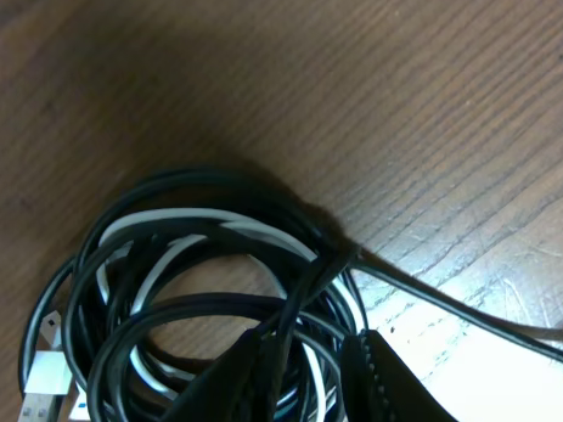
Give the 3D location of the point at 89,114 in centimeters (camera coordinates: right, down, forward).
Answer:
(-7.1, -3.6, 15.1)

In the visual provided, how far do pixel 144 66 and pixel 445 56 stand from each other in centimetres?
11.0

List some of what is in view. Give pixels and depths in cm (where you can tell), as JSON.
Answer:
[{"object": "white cord", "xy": [203, 214]}, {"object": "silver plug", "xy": [37, 405], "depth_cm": 14.8}]

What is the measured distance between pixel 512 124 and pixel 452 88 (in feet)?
0.086

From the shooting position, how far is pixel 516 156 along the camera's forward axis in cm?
14.1

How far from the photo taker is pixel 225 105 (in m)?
0.147

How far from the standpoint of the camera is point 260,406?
83mm

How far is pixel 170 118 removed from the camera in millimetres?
149

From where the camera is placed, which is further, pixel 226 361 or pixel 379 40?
pixel 379 40

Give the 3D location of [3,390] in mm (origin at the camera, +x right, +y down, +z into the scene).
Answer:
(-112, 73, 167)

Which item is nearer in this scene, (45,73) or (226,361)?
(226,361)

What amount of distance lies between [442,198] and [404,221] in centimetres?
1.7

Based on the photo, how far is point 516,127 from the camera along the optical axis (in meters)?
0.140

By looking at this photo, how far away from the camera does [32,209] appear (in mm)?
157

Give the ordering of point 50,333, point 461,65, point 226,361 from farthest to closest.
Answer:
point 50,333 → point 461,65 → point 226,361

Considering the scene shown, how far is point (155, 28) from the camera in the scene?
0.478 ft

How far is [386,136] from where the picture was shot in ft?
0.471

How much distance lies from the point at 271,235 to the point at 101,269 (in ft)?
0.203
